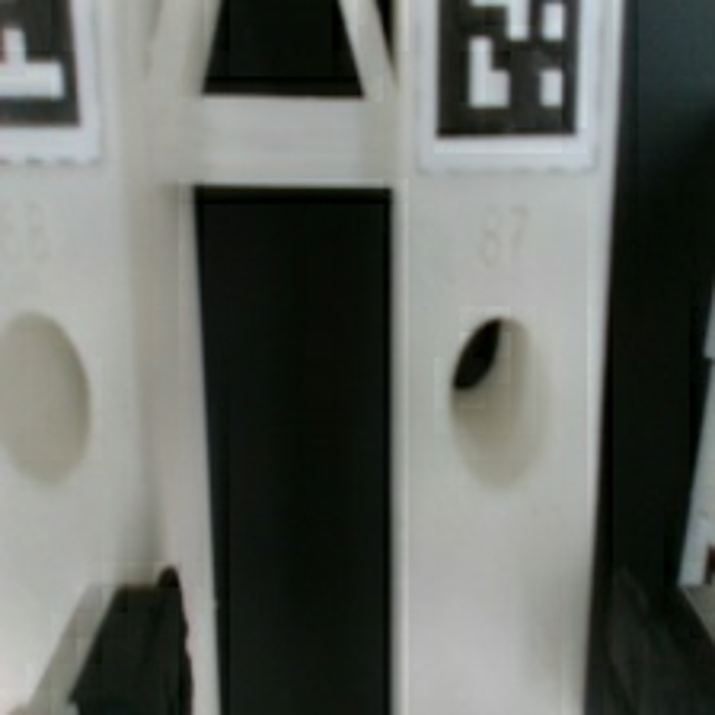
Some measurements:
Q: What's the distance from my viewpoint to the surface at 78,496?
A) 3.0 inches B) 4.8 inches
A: A)
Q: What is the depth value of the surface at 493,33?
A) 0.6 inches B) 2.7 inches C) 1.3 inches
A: B)
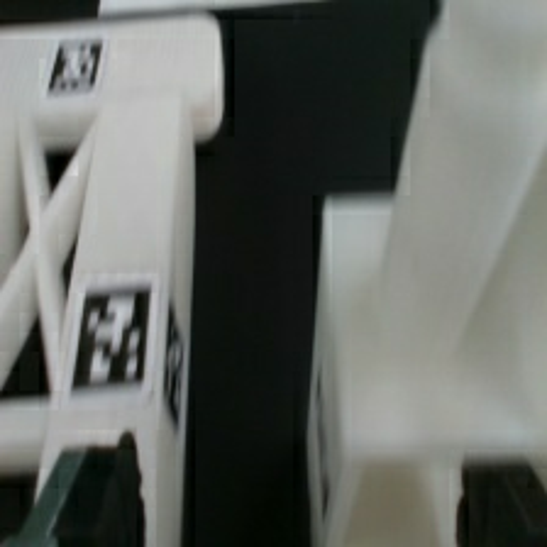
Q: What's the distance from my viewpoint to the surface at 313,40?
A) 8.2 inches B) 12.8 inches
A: A)
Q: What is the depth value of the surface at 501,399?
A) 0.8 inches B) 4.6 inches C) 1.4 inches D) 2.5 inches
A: D)
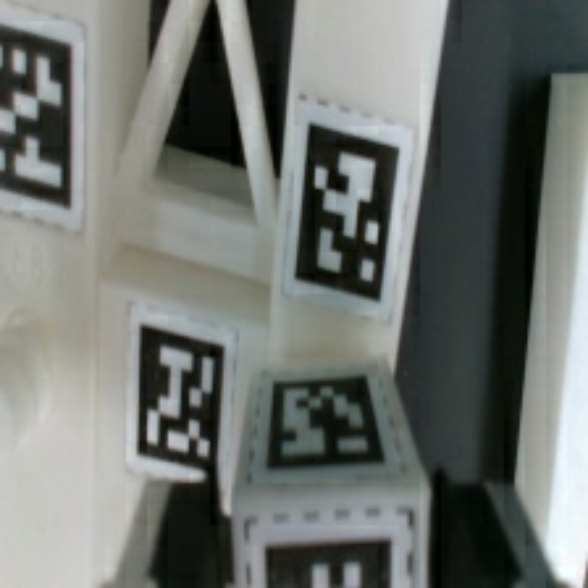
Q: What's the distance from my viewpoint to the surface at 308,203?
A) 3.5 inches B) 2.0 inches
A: A)
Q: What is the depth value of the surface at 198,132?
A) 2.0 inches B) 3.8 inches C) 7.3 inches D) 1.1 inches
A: C)
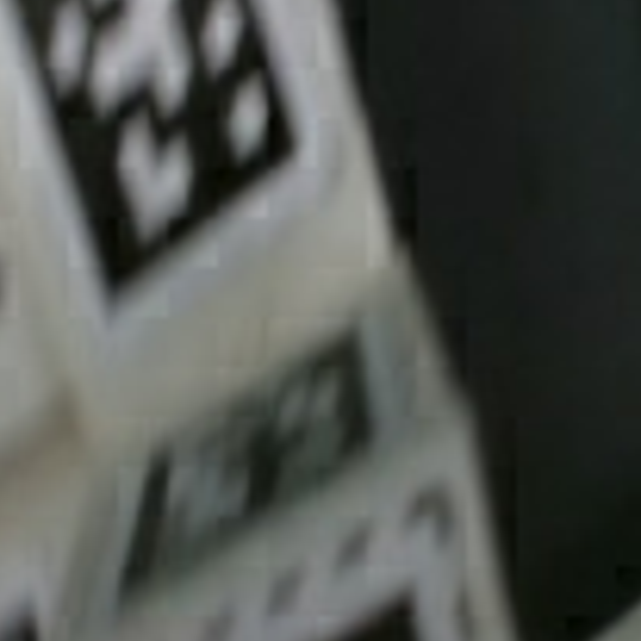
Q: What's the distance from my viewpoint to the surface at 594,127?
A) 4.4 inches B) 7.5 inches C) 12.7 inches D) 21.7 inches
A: B)
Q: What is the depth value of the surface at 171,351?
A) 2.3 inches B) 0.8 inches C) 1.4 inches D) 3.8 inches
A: D)
